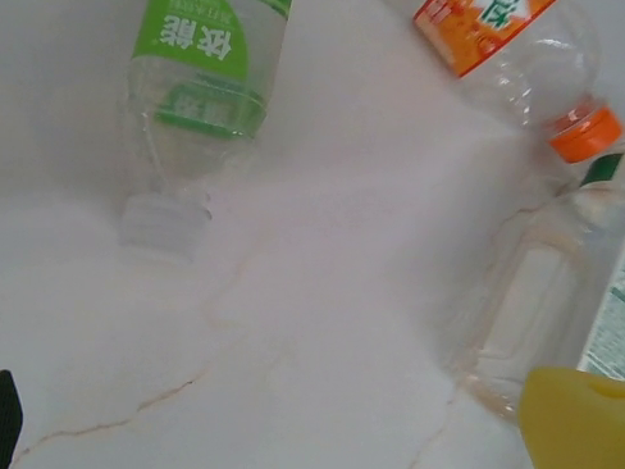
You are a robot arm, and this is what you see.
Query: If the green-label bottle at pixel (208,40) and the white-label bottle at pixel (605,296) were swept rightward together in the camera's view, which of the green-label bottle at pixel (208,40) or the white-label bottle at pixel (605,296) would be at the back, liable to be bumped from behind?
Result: the green-label bottle
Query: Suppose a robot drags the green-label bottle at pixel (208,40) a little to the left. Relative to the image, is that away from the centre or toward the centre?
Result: away from the centre
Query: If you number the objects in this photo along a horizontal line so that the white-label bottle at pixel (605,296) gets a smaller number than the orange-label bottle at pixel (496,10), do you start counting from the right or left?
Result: right
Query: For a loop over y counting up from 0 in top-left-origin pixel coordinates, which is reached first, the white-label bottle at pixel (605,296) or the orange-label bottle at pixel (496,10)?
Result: the orange-label bottle
